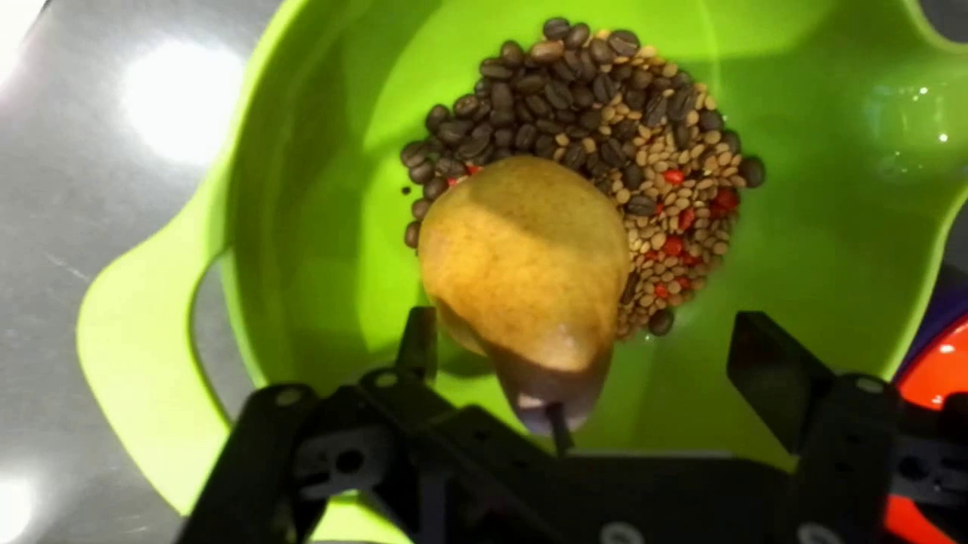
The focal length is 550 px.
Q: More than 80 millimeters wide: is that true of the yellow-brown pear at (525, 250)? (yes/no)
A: no
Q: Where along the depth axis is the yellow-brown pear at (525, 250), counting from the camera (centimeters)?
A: 15.1 centimeters, roughly.
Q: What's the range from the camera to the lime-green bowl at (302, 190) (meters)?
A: About 0.166 meters.
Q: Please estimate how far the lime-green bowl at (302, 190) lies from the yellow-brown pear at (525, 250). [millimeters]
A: About 70 millimeters apart.
